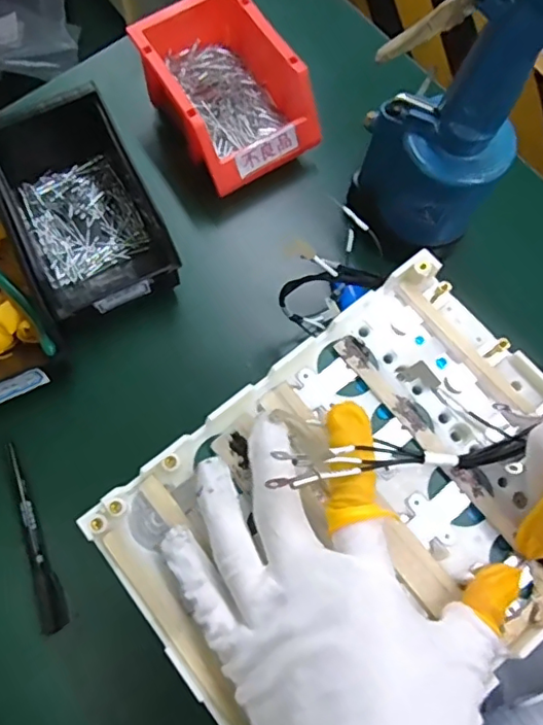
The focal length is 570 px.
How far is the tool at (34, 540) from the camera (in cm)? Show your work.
Opposite edges: (12, 442), (53, 634)
Real size parallel to the image plane ≈ 14.7 cm
Size in pixels = √((53 - 12)² + (634 - 442)²) = 196 px
Distance = focal length · real size / size in pixels = 570 · 14.7 / 196 = 42.8 cm
